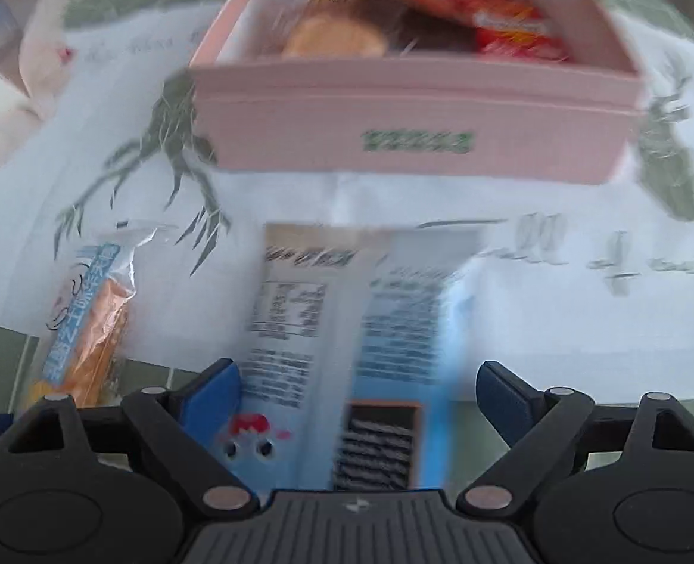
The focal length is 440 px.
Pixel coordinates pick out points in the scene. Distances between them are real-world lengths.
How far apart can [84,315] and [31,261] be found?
100mm

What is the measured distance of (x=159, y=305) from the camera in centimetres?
18.9

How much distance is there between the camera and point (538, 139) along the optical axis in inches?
6.79

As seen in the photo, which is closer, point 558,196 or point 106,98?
point 558,196

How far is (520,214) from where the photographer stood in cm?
18.9

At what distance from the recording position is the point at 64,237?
213 mm

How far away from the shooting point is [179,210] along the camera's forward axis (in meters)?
0.210

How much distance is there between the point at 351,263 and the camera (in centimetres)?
14.2

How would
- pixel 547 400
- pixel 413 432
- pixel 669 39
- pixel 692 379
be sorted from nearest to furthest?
pixel 547 400 < pixel 413 432 < pixel 692 379 < pixel 669 39

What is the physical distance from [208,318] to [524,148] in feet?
0.514

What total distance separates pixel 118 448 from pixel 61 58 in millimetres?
363

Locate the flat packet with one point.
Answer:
(352,337)

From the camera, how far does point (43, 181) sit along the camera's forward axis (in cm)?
23.7

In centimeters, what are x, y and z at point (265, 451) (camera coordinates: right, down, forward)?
(-2.4, 4.9, 12.1)

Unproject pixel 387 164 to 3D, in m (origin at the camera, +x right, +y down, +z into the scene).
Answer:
(0.019, -0.054, 0.199)

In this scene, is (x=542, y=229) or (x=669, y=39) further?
(x=669, y=39)

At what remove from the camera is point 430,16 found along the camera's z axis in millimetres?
229
